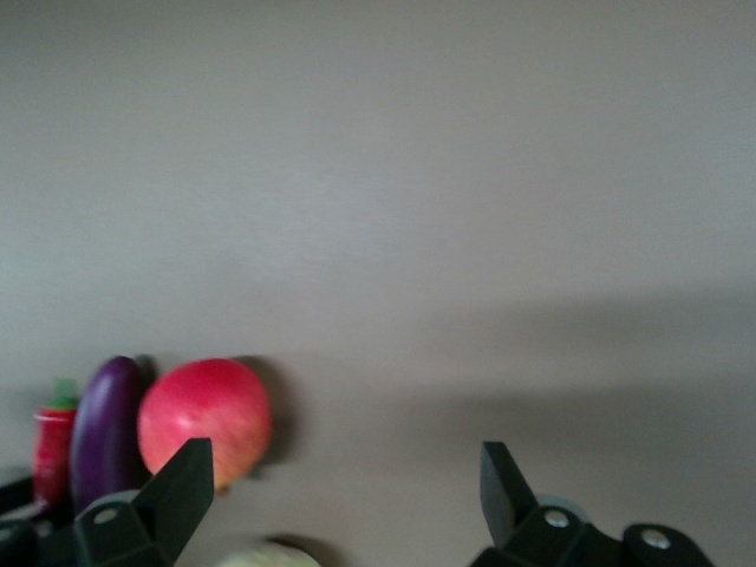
**Question:** How far does the camera sit from the pomegranate at 214,398 (cm)? Round it. Number only.
**Answer:** 26

**Question:** Compute the depth of the red chili pepper at 51,475 in camera coordinates. Measure in cm. Round it. Number only.
**Answer:** 31

**Question:** sideways + vertical offset from gripper axis to the red chili pepper at 51,475
Measure in cm. Round it.
**Answer:** 22 to the left, 9 down

**Question:** Please estimate how far the purple eggplant at 106,460 lies ahead of the gripper tips along its pointing axis. Measure in cm. Round it. Number only.
**Answer:** 13

**Question:** left or right of the gripper, the pomegranate at 214,398?
**Answer:** left

**Question:** Estimate the sideways and vertical offset of the purple eggplant at 106,460 from the gripper's line of sight. Measure in cm. Round it.
**Answer:** 17 to the left, 7 down

